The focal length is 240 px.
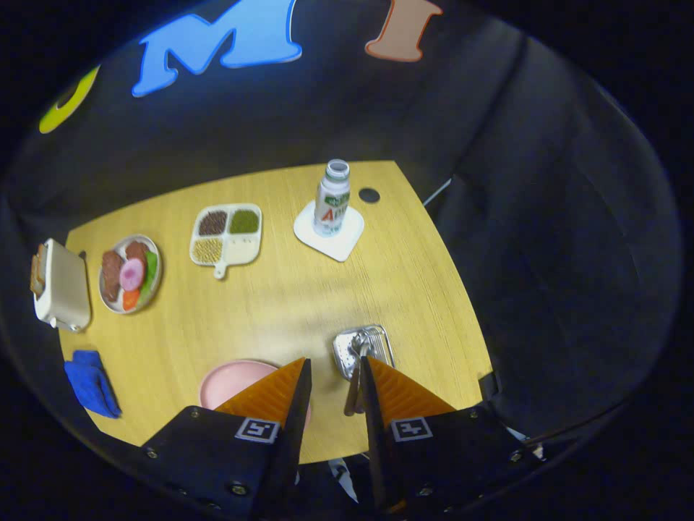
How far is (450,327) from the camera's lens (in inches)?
18.36

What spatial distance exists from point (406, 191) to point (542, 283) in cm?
58.0

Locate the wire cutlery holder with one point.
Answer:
(376, 341)

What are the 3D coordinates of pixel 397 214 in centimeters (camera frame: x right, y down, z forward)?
(13.2, -13.9, 60.4)

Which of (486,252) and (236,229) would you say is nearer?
(236,229)

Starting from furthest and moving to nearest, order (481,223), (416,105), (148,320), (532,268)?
(481,223)
(532,268)
(416,105)
(148,320)

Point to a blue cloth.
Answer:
(91, 383)

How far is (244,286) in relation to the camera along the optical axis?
43.4 cm

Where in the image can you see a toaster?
(61,285)

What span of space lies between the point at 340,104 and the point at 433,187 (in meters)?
0.557

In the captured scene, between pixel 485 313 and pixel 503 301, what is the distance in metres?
0.125

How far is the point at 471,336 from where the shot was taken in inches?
18.27

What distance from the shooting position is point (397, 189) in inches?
26.09

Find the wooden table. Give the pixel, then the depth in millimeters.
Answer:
(276, 305), 428 millimeters

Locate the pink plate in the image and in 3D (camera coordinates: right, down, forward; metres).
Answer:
(229, 382), at (-0.205, 0.243, 0.326)

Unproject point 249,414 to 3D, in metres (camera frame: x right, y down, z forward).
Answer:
(-0.040, 0.073, 0.072)

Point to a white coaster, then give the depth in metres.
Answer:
[341, 242], 0.517 metres

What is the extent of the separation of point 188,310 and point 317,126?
1.865 feet

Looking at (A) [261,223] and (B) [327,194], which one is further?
(A) [261,223]

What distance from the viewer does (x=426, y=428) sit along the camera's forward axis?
0.060m

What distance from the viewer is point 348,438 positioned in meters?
0.319

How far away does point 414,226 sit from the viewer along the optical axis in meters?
0.591

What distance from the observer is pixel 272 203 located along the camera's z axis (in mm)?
556
